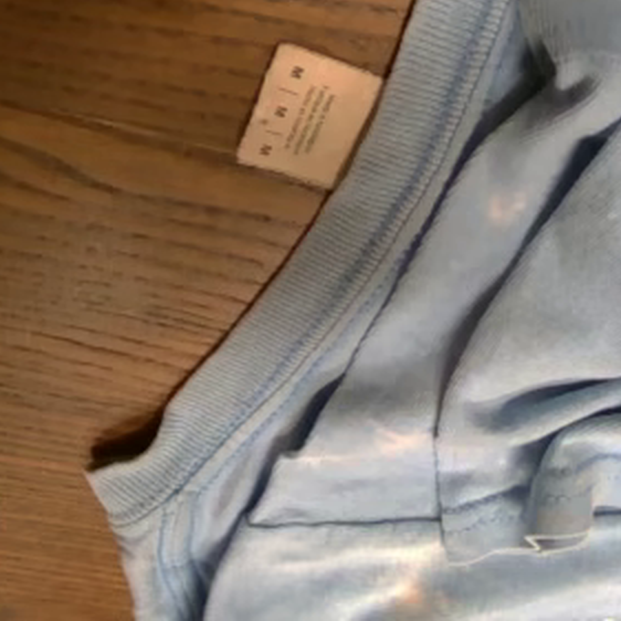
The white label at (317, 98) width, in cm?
2.2 cm.
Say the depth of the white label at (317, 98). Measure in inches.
5.8 in.
